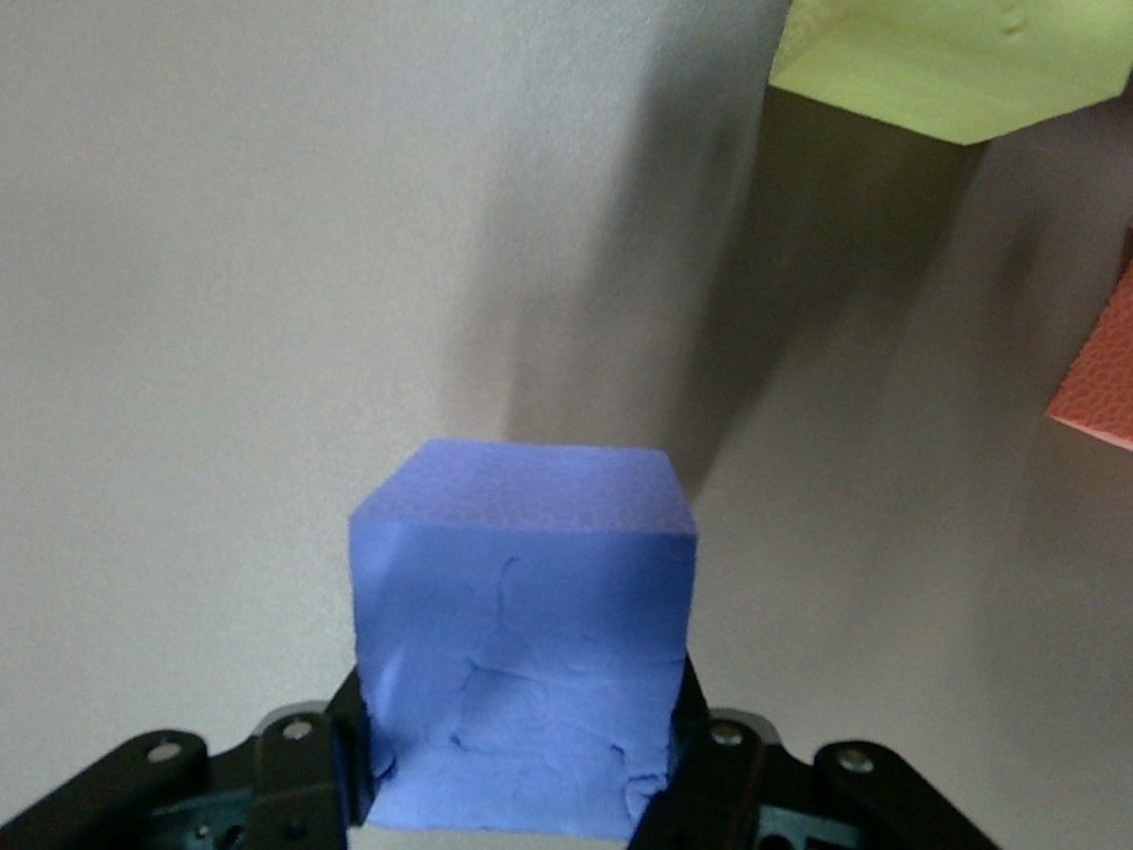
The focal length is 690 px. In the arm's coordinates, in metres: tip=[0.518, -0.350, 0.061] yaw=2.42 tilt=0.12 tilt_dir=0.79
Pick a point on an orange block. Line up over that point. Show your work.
Orange block: at (1091, 402)
Going straight down, the gripper lands at: (528, 692)
Offset right in the image ≈ 0.167 m
Offset up in the image ≈ 0.058 m
Image right, in the arm's axes = (cos(yaw), sin(yaw)) = (cos(2.42), sin(2.42)) = (-0.751, 0.661)
Image up, in the arm's axes = (-sin(yaw), cos(yaw)) = (-0.661, -0.751)
Move = offset right × image right + offset up × image up = 0.167 × (-0.751, 0.661) + 0.058 × (-0.661, -0.751) = (-0.164, 0.067) m
Target = tip + move = (0.518, -0.350) + (-0.164, 0.067) = (0.354, -0.283) m
Distance to move = √((-0.164)² + 0.067²) = 0.177 m
Lined up to begin with (within 0.02 m)? 0.177 ≥ 0.02, so no
